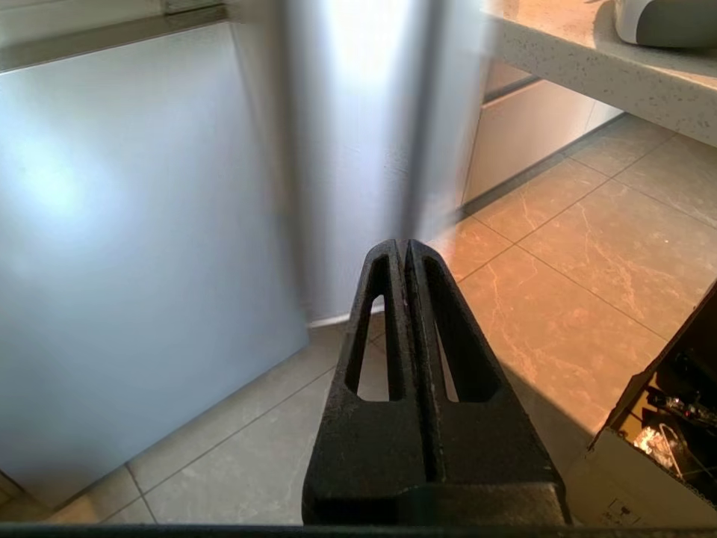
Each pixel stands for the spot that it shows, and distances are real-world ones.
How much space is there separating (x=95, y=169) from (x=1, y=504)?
2.493ft

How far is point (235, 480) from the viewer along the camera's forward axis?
0.990m

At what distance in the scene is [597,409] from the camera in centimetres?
111.0

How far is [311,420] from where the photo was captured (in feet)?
3.519

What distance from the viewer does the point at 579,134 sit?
1.773 meters

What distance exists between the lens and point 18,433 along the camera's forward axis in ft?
2.522

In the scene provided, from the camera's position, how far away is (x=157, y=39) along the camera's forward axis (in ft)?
1.916

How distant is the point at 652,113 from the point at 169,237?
641mm

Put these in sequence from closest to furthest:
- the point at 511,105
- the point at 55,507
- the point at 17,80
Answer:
the point at 17,80 → the point at 55,507 → the point at 511,105

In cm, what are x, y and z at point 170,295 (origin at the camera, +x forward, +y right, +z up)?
(81.3, -31.4, -4.4)

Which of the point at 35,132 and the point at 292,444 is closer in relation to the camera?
the point at 35,132

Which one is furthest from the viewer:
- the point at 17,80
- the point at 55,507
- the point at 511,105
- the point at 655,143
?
the point at 655,143

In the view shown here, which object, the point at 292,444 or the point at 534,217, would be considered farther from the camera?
the point at 534,217

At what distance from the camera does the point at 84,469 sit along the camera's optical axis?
92.5cm

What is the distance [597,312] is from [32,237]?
4.163 ft

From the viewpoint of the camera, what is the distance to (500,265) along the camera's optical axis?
142.4cm

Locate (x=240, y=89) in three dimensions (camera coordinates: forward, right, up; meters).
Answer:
(0.693, -0.168, 0.256)

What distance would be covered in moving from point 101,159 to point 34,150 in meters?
0.073

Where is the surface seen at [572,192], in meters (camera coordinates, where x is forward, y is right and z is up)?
(1.660, 0.730, 0.263)

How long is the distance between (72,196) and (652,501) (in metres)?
0.928

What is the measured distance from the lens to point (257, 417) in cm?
108.2

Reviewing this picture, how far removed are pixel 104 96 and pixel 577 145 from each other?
68.30 inches
